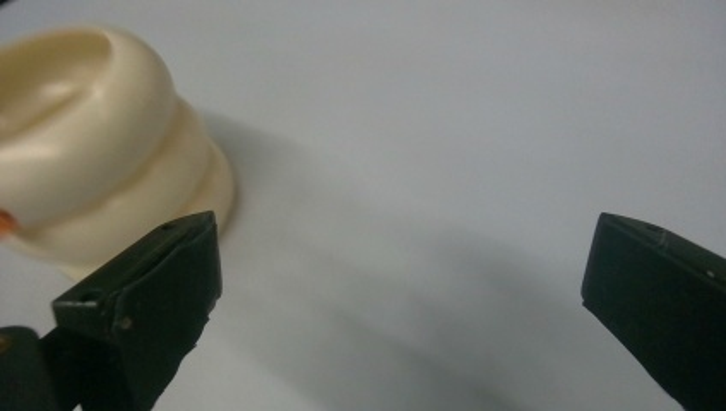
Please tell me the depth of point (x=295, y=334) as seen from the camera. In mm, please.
roughly 175 mm
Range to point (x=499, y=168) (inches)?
roughly 8.3 in
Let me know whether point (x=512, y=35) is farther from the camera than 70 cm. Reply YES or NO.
NO
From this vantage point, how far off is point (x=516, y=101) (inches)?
roughly 9.3 in
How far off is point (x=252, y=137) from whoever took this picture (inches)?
roughly 9.9 in
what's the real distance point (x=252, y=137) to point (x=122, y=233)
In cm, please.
roughly 11.5 cm
